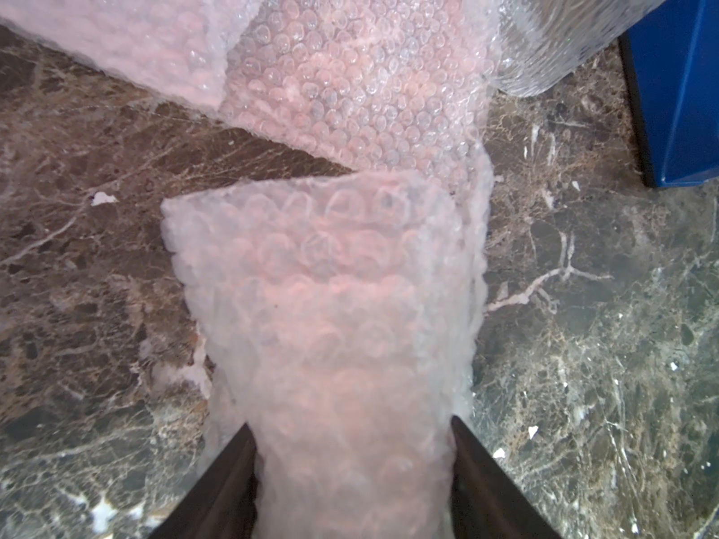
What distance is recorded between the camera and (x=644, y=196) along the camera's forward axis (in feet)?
0.81

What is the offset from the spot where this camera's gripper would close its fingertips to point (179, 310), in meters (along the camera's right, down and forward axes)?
(-0.078, -0.031, 0.036)

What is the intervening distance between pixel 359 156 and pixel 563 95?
0.18 meters

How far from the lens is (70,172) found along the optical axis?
0.12 metres

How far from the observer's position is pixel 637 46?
239mm

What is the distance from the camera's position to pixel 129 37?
0.13 metres

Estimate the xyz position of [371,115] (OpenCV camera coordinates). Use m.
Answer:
(0.007, -0.081, 0.167)

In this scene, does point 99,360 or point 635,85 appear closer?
point 99,360

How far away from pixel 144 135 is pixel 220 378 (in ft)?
0.35

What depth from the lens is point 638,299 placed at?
237 millimetres

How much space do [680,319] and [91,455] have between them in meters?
0.39

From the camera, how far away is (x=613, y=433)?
21.8 cm

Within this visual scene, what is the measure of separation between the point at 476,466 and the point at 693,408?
301 mm

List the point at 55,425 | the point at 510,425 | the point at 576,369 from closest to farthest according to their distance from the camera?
the point at 55,425 < the point at 510,425 < the point at 576,369

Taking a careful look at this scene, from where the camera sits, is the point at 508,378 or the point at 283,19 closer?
the point at 283,19

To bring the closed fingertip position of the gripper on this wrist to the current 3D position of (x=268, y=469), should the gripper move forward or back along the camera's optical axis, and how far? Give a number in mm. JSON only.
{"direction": "back", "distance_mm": 18}

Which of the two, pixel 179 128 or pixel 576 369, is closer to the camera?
pixel 179 128

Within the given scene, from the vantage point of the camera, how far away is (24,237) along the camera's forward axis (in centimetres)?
11.6

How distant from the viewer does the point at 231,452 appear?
0.255 feet

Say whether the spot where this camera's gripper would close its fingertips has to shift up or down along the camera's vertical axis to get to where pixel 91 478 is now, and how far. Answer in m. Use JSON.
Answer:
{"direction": "down", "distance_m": 0.030}

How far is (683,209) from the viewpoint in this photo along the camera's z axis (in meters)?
0.27

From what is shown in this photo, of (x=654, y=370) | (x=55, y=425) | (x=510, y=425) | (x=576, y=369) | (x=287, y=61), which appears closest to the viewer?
(x=55, y=425)

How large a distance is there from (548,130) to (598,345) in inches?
5.81

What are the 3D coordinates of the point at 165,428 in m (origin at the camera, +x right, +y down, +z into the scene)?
(-0.083, 0.064, 0.129)

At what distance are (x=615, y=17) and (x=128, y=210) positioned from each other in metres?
0.25

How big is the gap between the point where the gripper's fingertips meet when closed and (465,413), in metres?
0.11

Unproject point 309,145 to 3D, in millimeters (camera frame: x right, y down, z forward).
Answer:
(-26, -60, 153)
